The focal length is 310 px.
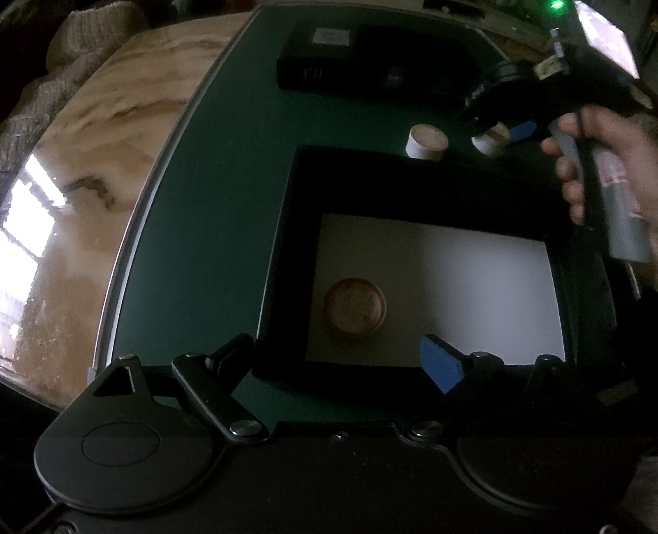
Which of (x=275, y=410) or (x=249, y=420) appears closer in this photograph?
(x=249, y=420)

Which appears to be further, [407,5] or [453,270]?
[407,5]

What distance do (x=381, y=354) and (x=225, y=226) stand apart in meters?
0.16

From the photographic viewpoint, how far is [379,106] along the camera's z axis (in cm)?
33.2

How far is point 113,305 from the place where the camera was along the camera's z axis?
20.4 cm

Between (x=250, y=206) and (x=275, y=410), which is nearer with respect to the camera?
(x=275, y=410)

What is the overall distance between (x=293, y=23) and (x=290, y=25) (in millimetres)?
13

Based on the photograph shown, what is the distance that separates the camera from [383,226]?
0.816ft

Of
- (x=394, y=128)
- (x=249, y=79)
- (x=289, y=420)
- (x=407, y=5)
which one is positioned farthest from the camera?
(x=407, y=5)

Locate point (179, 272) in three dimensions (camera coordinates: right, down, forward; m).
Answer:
(-0.123, 0.006, 0.223)

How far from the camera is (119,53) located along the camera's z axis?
1.545 ft

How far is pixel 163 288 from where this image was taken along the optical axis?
0.21 m

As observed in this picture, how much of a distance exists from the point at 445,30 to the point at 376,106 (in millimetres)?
439

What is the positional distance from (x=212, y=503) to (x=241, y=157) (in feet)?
0.95

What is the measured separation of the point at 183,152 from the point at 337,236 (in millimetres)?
193

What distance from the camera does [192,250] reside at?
9.13 inches

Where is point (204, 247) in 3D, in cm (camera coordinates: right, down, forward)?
(-10.6, -1.4, 23.4)

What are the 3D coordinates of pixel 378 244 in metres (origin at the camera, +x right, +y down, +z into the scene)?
(0.035, -0.016, 0.241)

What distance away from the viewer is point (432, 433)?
0.06 meters

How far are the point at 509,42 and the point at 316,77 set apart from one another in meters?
2.05

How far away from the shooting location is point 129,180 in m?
0.28

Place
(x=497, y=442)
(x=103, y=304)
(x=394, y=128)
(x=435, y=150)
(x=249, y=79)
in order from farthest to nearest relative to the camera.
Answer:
1. (x=249, y=79)
2. (x=394, y=128)
3. (x=435, y=150)
4. (x=103, y=304)
5. (x=497, y=442)

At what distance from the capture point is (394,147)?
0.30 m
